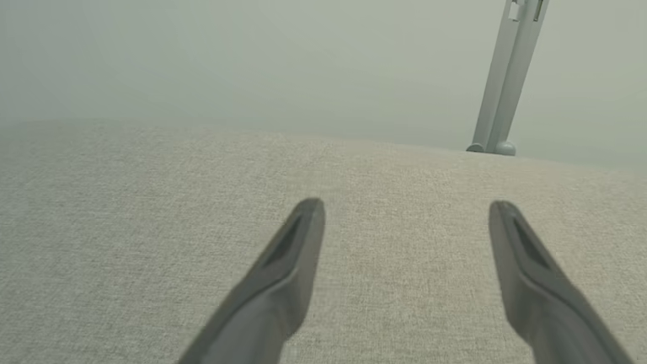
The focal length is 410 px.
Operator: What depth does the camera see point 49,352 at?
Robot: 220 mm.
Operator: Distance of point 336,342 from the lens?
Robot: 219 mm.
Operator: Point 565,94 vs point 529,289: is the first one farther from the camera? True or false?
Robot: True.
Operator: Need depth of point 646,266 from the camera.
Robot: 264 mm.
